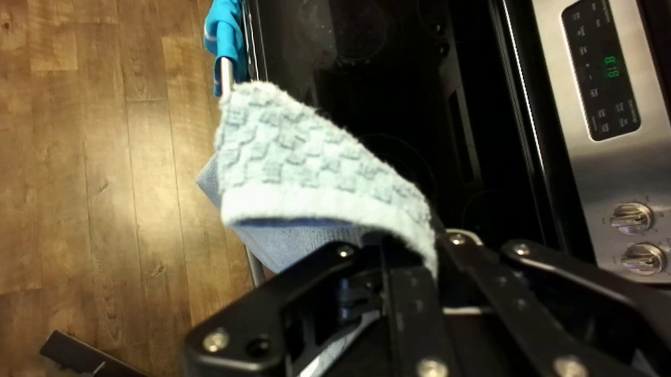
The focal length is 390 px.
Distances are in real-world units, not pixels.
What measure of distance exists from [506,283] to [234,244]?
1.491m

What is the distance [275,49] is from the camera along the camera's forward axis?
76.6 centimetres

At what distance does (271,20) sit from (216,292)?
3.412 feet

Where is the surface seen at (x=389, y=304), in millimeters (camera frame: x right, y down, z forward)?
(13, 27, 91)

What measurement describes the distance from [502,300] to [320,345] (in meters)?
0.052

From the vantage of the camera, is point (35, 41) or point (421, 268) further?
point (35, 41)

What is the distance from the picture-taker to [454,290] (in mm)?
117

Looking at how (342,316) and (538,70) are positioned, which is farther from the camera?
(538,70)

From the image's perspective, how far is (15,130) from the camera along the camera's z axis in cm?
143.2

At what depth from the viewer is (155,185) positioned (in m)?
1.496

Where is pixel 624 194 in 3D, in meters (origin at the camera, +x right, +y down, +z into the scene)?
(0.480, 0.011, 0.643)

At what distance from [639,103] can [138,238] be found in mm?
1490

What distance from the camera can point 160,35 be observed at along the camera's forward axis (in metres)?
1.652

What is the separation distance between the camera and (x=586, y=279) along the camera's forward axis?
0.105 m

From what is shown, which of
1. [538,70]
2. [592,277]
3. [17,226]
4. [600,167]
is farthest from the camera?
[17,226]

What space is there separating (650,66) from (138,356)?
1.584 meters

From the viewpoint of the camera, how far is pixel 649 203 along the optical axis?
613mm

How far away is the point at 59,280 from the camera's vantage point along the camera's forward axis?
1342mm

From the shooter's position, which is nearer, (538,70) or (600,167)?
(600,167)

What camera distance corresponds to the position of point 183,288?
1.428m

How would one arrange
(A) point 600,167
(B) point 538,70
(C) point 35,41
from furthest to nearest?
(C) point 35,41
(B) point 538,70
(A) point 600,167

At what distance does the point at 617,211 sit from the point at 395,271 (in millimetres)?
716

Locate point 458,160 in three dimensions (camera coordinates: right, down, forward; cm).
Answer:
(27.6, -6.3, 87.1)
